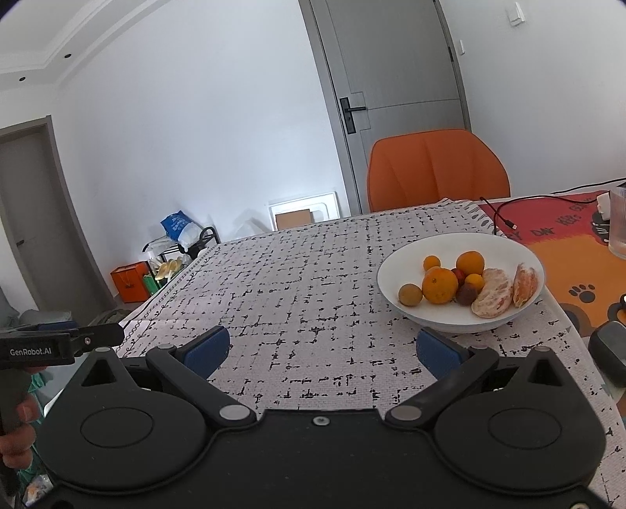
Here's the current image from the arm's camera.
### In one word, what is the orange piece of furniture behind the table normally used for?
Sitting

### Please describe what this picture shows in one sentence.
A black robotic gripper is positioned before a table with a patterned black-and-white covering, on which a white dish of assorted fruit rests, with an orange chair and grey doors in the background.

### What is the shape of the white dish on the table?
Round and shallow

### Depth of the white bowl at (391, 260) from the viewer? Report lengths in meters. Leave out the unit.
0.4

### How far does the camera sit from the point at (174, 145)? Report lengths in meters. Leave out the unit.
1.8

